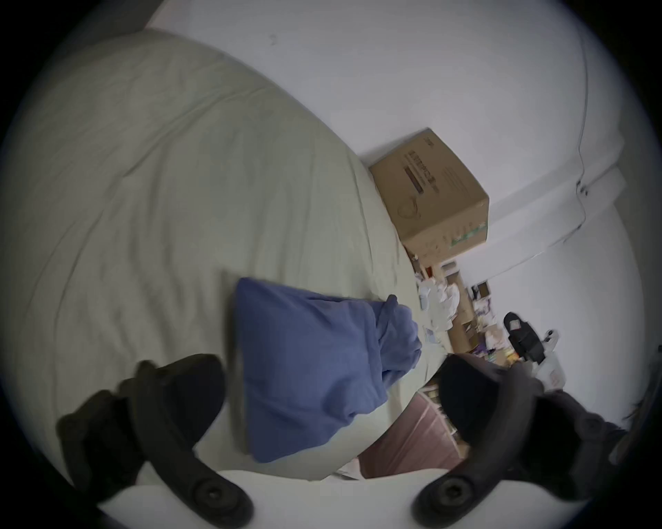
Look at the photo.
distance camera point 359,270
Write numbers in words. forty-one centimetres
Point 487,173 or point 429,155: which one is nearer the camera? point 429,155
Tell me the distance from the camera to point 380,297. Write numbers in words. forty-four centimetres
Report the depth value at point 499,214. Write numbers in words. one hundred seventy-four centimetres
Find the distance between point 187,155 and the camera. Write numbers in words. eighteen centimetres
i need the depth for point 232,162
Write numbers in words. twenty-four centimetres
what is distance between point 380,297 and point 187,155
Write numbers in words. forty-five centimetres
Give me the direct distance from point 359,270 to point 232,162. Write numbers in words. thirty-one centimetres
